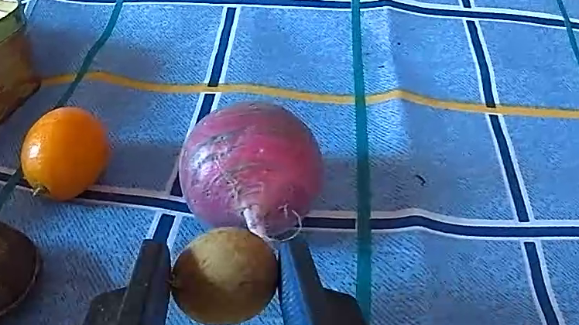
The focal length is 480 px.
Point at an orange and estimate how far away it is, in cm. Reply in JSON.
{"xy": [66, 152], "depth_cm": 18.2}
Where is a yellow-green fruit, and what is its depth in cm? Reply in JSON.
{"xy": [224, 277], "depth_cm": 11.2}
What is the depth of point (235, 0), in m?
0.294
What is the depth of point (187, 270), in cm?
11.5
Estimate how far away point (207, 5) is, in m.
0.295
